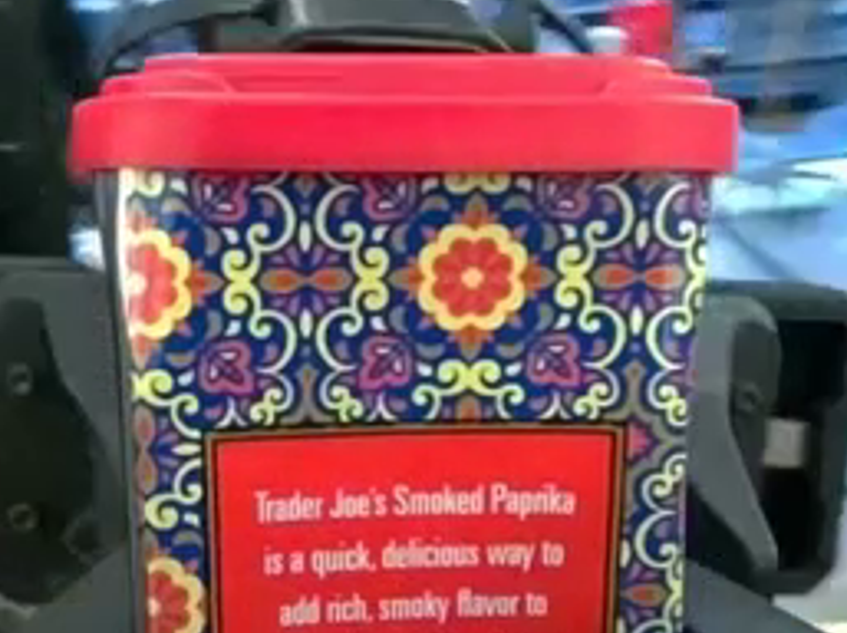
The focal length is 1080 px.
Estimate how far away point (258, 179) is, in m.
0.072
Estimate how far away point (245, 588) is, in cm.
7.7
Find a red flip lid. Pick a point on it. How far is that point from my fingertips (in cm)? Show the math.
Where the fingertips would meet: pixel (403, 586), depth ≈ 10.9 cm
Red flip lid: pixel (364, 113), depth ≈ 7.1 cm
Ahead = object depth - fingertip depth = 7.1 - 10.9 = -3.8 cm
Right of the fingertips ≈ -0.6 cm
Down from the fingertips ≈ -3.8 cm
Total distance = √(ahead² + right² + down²) = √((-3.8)² + (-0.6)² + (-3.8)²) = 5.4 cm
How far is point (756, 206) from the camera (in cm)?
476.5
